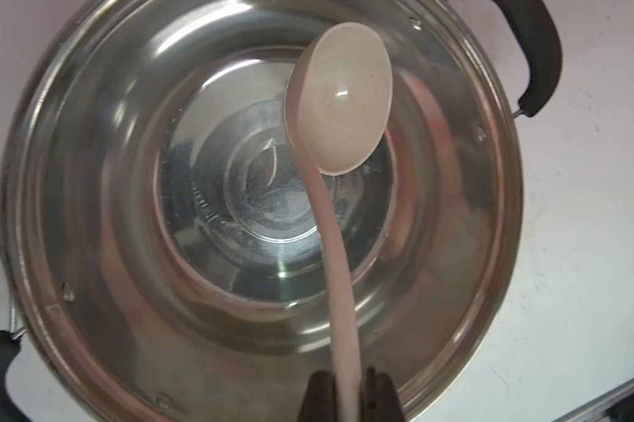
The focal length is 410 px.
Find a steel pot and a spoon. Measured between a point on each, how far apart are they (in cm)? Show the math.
Steel pot: pixel (163, 247), depth ≈ 29.1 cm
Spoon: pixel (338, 97), depth ≈ 26.9 cm
Difference in the image plane ≈ 15.8 cm
Depth difference = 29.1 - 26.9 = 2.2 cm
Distance = √(difference in the image plane² + depth difference²) = √(15.8² + 2.2²) = 16.0 cm
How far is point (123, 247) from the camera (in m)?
0.252
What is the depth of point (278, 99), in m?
0.314
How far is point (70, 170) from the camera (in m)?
0.210
